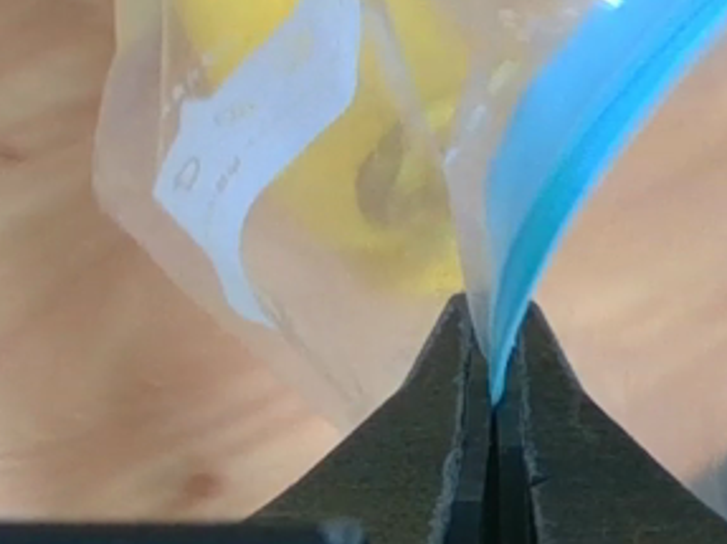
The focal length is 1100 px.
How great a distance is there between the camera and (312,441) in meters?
0.444

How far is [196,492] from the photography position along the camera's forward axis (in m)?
0.431

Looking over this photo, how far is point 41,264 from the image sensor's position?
408 mm

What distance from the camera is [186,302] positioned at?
425 mm

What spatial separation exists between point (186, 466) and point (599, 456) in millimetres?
355

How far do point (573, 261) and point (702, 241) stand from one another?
0.228ft

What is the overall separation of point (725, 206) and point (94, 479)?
0.973 ft

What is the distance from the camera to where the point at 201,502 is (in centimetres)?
43.2

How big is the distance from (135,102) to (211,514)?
0.158 metres

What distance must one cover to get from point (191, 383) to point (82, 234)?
0.069 m

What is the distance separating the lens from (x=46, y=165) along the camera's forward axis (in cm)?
40.6

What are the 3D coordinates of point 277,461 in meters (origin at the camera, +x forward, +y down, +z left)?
(0.440, 0.073, 0.032)

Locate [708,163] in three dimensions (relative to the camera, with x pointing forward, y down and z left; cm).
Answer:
(49.4, -5.1, -16.1)

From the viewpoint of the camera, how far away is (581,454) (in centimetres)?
9.0

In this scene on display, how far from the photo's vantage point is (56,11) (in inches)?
15.87

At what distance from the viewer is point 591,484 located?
0.275ft

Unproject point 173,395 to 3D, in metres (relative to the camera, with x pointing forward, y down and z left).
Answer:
(0.426, 0.045, 0.069)
